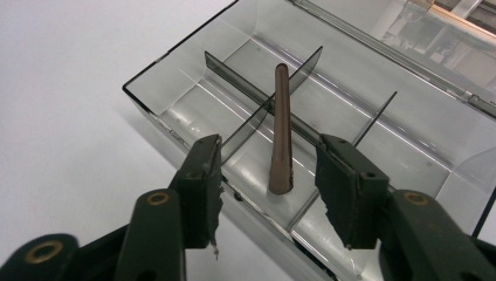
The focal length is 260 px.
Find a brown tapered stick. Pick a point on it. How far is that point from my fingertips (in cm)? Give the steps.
Where the fingertips would meet: at (267, 155), depth ≈ 11.2 cm
Brown tapered stick: at (281, 166), depth ≈ 15.0 cm
Forward = object depth − fingertip depth = 15.0 − 11.2 = 3.8 cm
Right of the fingertips ≈ 1.1 cm
Down from the fingertips ≈ 0.9 cm
Total distance = √(forward² + right² + down²) = √(3.8² + 1.1² + 0.9²) = 4.1 cm
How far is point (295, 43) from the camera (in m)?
0.213
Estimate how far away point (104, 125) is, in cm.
18.4
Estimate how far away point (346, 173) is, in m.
0.078
